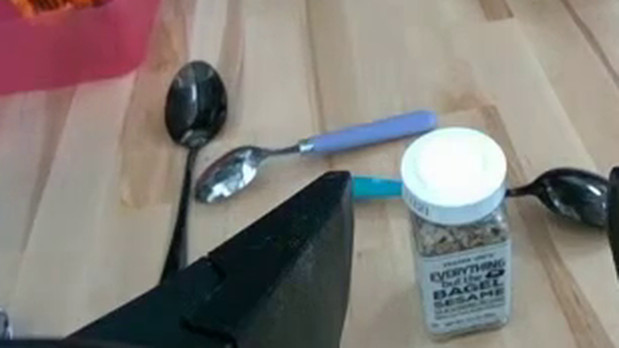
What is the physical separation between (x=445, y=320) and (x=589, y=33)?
279 millimetres

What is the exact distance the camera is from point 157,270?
0.409m

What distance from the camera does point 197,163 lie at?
0.462 metres

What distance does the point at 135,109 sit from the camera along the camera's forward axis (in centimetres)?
51.5

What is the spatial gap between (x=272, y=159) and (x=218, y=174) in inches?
1.45

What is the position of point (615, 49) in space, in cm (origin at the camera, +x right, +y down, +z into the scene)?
(22.9, -9.2, 45.4)

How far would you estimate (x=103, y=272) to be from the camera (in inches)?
16.42

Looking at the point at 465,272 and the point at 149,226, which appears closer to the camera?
the point at 465,272

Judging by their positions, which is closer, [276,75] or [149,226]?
[149,226]

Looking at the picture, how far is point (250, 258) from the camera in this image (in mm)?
78

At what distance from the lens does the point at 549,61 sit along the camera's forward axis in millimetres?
461

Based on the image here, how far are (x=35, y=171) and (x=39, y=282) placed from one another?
98 mm

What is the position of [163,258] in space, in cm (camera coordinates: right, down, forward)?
(-8.2, 4.8, 41.4)

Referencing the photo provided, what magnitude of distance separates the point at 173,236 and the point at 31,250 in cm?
8.8

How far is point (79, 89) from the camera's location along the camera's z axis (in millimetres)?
546

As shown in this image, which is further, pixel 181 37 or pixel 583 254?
pixel 181 37

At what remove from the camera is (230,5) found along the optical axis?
59.3 cm

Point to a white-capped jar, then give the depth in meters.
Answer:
(457, 230), 0.273 meters
